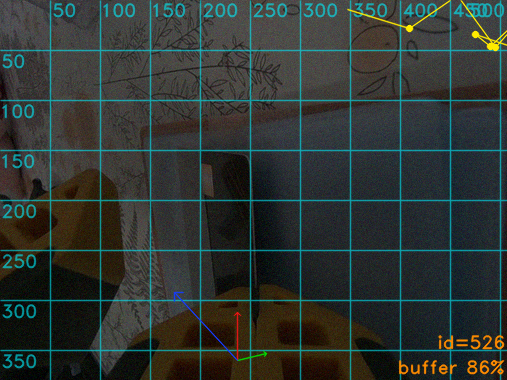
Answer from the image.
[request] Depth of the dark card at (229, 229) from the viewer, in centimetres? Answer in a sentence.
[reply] The dark card at (229, 229) is at a depth of 10.8 centimeters.
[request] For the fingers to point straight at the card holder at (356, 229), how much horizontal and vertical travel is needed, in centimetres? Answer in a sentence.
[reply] In the plane perpendicular to the gripper's axis, the tool must move to align with the card holder at (356, 229) by 2.6 centimeters right and 2.6 centimeters up.
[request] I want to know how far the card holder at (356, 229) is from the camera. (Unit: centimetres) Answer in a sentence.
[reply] The distance from the camera to the card holder at (356, 229) is 8.1 centimeters.
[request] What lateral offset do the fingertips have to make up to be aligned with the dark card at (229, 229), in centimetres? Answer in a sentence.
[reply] Taken left-right from the claw, the dark card at (229, 229) is located 0.9 centimeters left.
